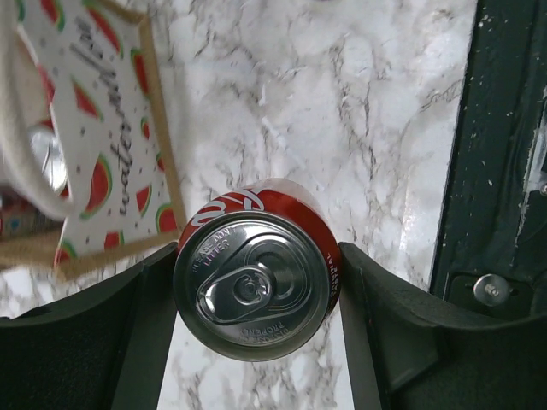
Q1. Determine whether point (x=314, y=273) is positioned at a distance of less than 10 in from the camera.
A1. Yep.

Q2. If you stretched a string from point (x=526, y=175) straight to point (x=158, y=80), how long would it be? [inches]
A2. Roughly 13.8 in.

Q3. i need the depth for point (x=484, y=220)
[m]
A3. 0.301 m from the camera.

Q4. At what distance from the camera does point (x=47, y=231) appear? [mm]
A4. The camera is 269 mm from point (x=47, y=231).

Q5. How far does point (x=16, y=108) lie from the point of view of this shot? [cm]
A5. It's roughly 14.6 cm from the lens.

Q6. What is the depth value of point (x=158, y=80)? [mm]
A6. Roughly 329 mm from the viewpoint.

